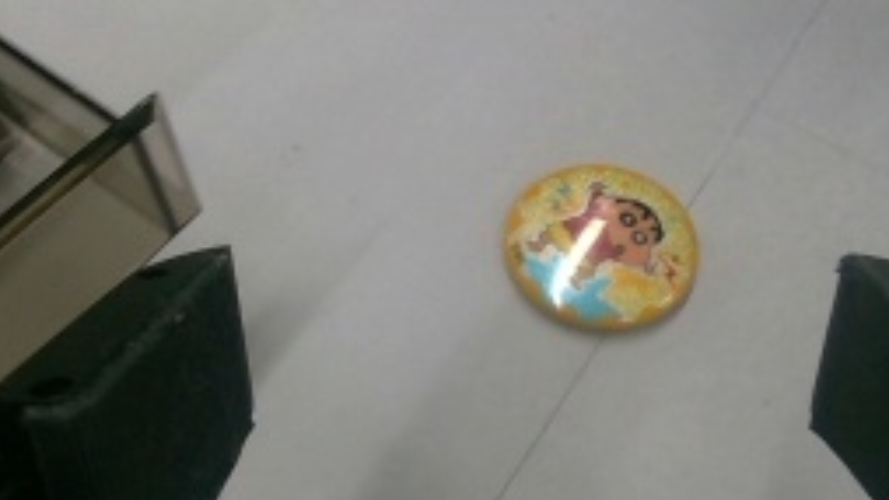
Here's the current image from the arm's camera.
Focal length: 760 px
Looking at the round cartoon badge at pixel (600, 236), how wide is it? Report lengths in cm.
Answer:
4.3 centimeters
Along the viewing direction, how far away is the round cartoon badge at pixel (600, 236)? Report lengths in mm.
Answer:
172 millimeters
